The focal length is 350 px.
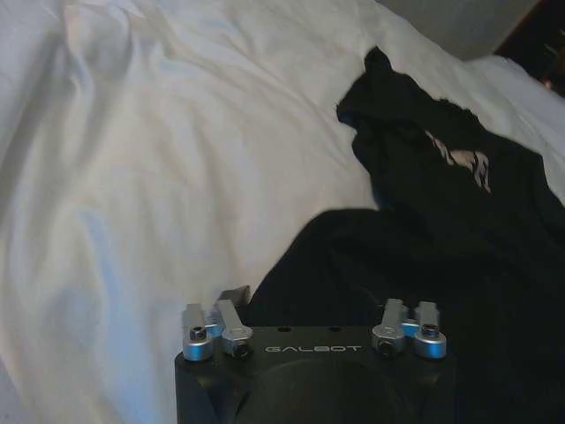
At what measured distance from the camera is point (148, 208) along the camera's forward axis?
22.2 cm

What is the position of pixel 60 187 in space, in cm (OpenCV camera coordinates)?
(-14.0, -1.8, 21.6)

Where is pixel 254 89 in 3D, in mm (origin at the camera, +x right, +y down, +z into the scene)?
(-31, -135, 369)

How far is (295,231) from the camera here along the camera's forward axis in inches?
10.11

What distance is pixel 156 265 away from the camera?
0.200 metres

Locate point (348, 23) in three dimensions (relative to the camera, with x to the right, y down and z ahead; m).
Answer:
(0.146, -0.440, 0.785)

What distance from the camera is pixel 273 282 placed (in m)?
0.222

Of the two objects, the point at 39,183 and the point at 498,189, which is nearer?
the point at 39,183

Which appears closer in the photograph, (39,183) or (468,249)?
(39,183)

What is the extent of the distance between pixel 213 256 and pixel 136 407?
0.296 feet

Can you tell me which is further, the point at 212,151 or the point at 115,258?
the point at 212,151

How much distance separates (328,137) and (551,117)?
3.639ft

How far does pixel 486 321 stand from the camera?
286 millimetres

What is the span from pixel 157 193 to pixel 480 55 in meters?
3.798

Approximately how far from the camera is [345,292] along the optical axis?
24.2 centimetres

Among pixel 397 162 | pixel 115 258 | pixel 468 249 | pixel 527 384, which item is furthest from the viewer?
pixel 397 162

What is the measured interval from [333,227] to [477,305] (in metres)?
0.146

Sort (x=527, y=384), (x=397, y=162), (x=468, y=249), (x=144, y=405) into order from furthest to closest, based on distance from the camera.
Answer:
1. (x=397, y=162)
2. (x=468, y=249)
3. (x=527, y=384)
4. (x=144, y=405)

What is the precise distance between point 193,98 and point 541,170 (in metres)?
0.671

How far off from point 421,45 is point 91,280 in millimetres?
1175

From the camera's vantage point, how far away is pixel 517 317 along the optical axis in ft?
1.014

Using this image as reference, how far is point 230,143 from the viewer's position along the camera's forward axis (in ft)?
0.961

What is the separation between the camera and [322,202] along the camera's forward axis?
0.287 meters
